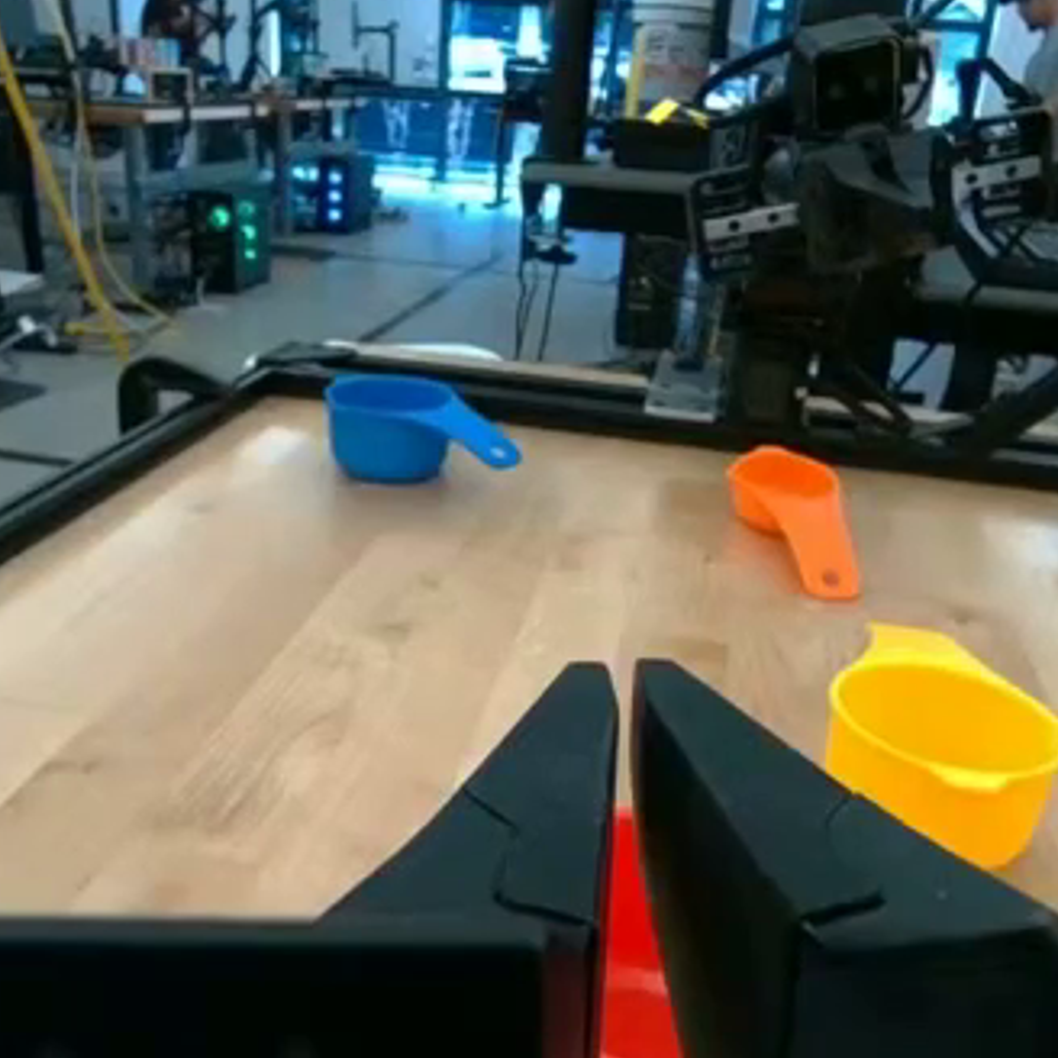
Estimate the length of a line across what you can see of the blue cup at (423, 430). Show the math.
True size: about 10.5 cm
Opposite edges: (330, 430), (498, 430)
Size in the image = 498 - 330 = 168 px
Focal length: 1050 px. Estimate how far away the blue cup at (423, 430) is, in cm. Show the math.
Distance from the camera = focal length * true size / size in the image = 1050 * 10.5 / 168 = 65.6 cm
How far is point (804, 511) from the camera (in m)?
0.564
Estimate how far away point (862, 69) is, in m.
0.527
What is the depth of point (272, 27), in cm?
504.7
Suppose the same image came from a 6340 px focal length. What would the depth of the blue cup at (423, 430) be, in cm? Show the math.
Distance from the camera = focal length * true size / size in the image = 6340 * 10.5 / 168 = 396.2 cm
